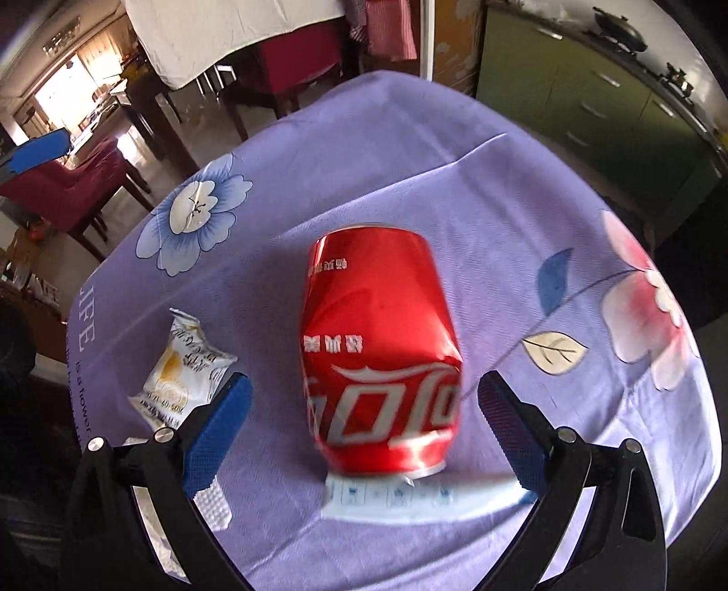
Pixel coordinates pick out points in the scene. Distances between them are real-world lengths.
Let me check the distance from pixel (170, 236) to pixel (275, 379). Reply in plain English.
The distance is about 17.0 centimeters.
How much is the distance from pixel (283, 285) to pixel (498, 507)? Reply in plain English.
Close to 17.7 centimeters.
Pixel (132, 189) to pixel (498, 131), how far? Reply in plain English.
approx 171.9 centimeters
